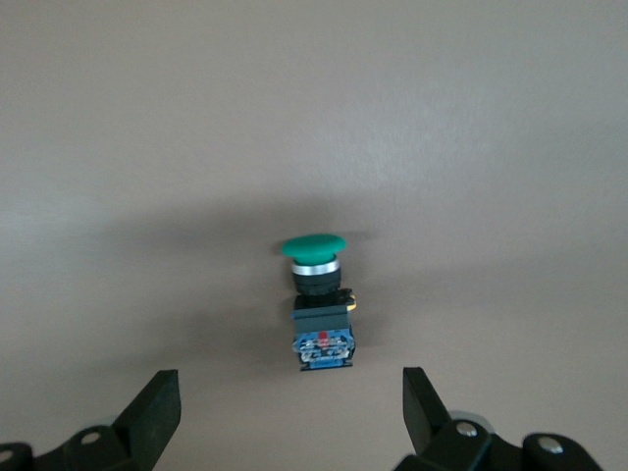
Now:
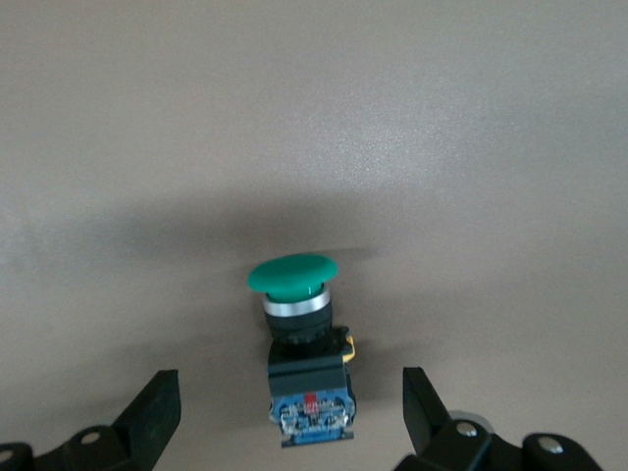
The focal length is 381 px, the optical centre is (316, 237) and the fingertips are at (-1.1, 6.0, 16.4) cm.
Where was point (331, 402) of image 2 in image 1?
[337, 339]
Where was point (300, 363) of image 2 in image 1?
[316, 309]
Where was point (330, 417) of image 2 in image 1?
[336, 350]
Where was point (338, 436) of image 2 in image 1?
[341, 364]
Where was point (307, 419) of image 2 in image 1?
[320, 351]
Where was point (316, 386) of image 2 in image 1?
[327, 326]
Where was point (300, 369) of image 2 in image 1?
[316, 314]
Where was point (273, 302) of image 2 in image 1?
[298, 265]
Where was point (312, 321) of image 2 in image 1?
[326, 279]
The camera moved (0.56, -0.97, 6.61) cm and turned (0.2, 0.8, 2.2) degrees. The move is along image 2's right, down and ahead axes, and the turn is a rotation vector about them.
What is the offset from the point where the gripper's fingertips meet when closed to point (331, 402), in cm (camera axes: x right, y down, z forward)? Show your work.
Same point in image 1: (337, 339)
Lens distortion: small
Without the rotation = (337, 339) rotated by (-0.2, -0.8, -2.2) degrees = (336, 340)
Shift in y = 340 - 402 = -62 px
Pixels from centre = 340 - 237 = 103 px
Depth = (focal length * move down - pixels from centre * move ahead) / shift = (381 * (-0.97) - 103 * 6.61) / (-62) = (-369.57 - 680.83) / (-62) = -1050.4 / (-62) = 16.9 cm
Right of the camera = (x - centre x) * depth / focal length = (331 - 316) * 16.9 / 381 = 0.7 cm
Down from the camera = (y - centre y) * depth / focal length = (402 - 237) * 16.9 / 381 = 7.3 cm
From the fingertips = (right, down, depth) - fingertips = (0.7, 7.3, 16.9) - (-1.1, 6.0, 16.4) = (1.8, 1.3, 0.5) cm
Between the fingers? maybe
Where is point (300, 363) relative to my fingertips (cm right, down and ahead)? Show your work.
Same point in image 1: (316, 309)
Lens distortion: small
Without the rotation = (316, 309) rotated by (-0.2, -0.8, -2.2) degrees = (313, 310)
Shift in y = 310 - 363 = -53 px
Pixels from centre = 310 - 237 = 73 px
Depth = (focal length * move down - pixels from centre * move ahead) / shift = (381 * (-0.97) - 73 * 6.61) / (-53) = (-369.57 - 482.53) / (-53) = -852.1 / (-53) = 16.1 cm
Right of the camera = (x - centre x) * depth / focal length = (300 - 316) * 16.1 / 381 = -0.7 cm
Down from the camera = (y - centre y) * depth / focal length = (363 - 237) * 16.1 / 381 = 5.3 cm
From the fingertips = (right, down, depth) - fingertips = (-0.7, 5.3, 16.1) - (-1.1, 6.0, 16.4) = (0.4, -0.7, -0.3) cm
Between the fingers? yes
